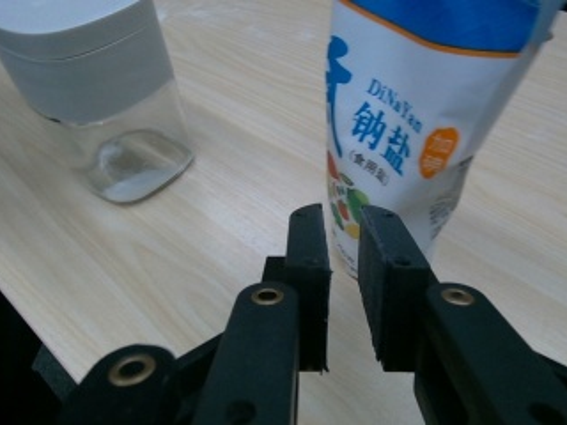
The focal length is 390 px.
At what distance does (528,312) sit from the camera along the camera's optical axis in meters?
0.199

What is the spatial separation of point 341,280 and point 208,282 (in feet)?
0.245

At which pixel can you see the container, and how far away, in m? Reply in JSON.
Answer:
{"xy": [78, 61], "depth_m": 0.183}

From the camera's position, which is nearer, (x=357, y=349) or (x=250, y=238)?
(x=357, y=349)

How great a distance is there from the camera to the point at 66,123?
208 millimetres

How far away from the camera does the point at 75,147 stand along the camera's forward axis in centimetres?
22.6

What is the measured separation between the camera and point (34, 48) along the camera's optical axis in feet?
0.575

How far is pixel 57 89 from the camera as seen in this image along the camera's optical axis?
0.191m

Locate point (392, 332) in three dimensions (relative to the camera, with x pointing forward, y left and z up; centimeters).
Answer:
(7.8, -2.3, -2.5)

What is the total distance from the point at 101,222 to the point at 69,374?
0.094 metres

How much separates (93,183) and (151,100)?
0.069 m

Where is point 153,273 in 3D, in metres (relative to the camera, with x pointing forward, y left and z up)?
(0.224, 0.073, -0.035)

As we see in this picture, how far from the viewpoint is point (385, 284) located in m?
0.077

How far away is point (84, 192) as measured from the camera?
26.6cm

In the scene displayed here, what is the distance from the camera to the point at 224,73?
360 mm

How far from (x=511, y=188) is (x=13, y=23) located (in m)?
0.295

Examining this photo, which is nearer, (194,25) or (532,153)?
(532,153)
